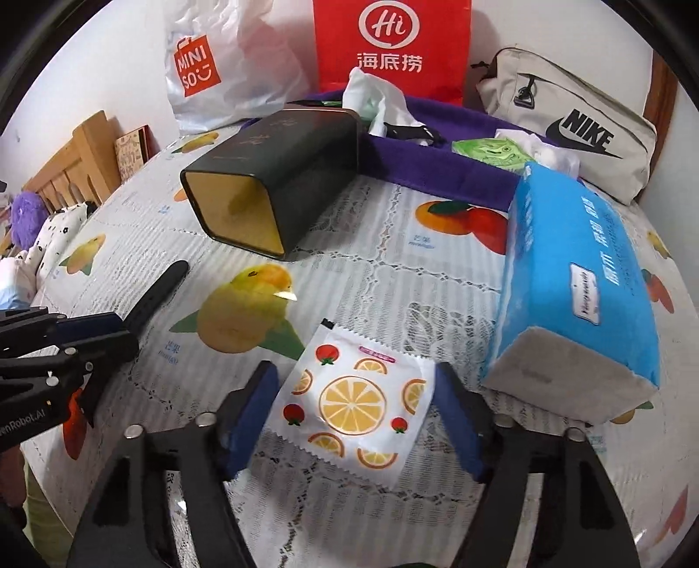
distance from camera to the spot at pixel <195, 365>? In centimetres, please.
12.0 cm

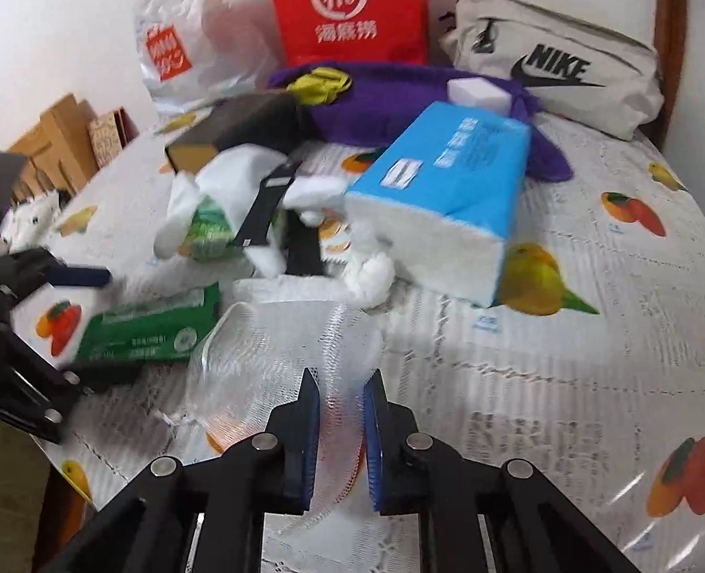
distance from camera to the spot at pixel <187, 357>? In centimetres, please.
17.2 cm

